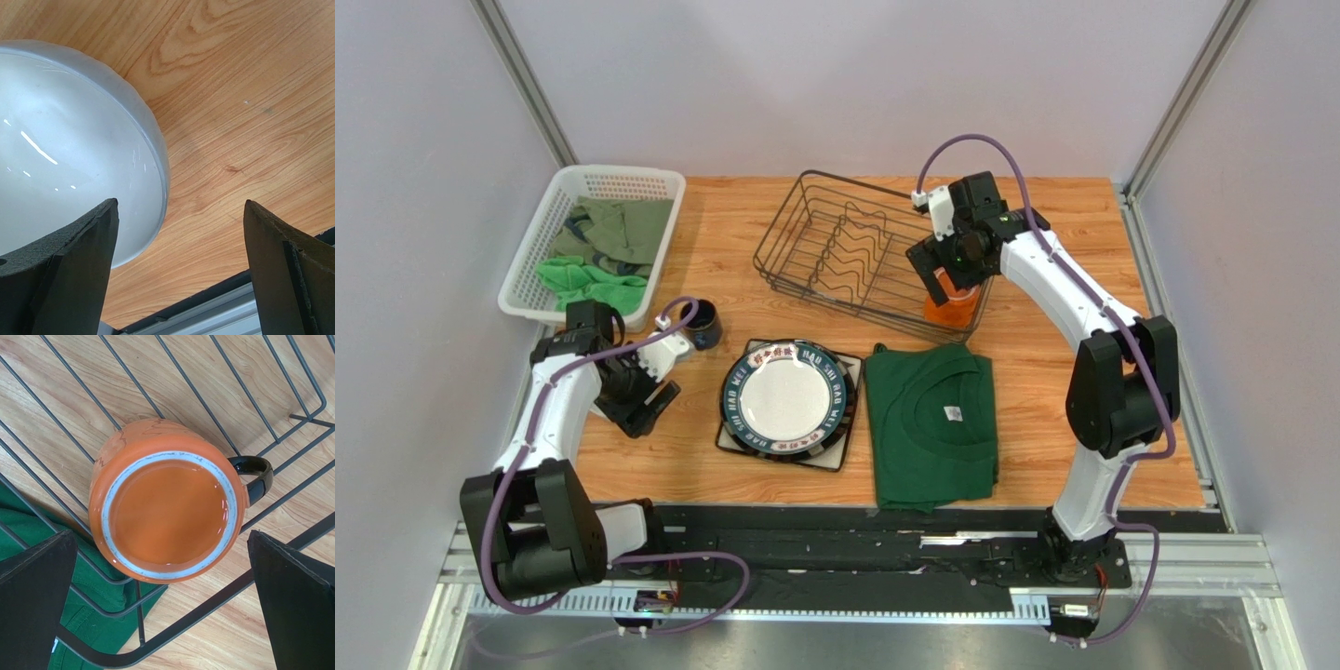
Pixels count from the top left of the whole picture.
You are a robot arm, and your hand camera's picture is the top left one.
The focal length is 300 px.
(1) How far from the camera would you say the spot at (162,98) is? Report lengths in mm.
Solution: Maybe 175 mm.
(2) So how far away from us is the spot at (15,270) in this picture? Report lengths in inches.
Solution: Somewhere near 2.6 in.
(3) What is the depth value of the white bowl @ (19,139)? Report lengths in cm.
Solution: 17.9 cm, roughly.
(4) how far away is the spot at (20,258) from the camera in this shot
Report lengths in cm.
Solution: It's roughly 7.8 cm from the lens.
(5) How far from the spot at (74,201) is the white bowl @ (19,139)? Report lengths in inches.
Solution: ~1.9 in
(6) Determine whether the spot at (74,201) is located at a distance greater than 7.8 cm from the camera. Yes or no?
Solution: Yes.
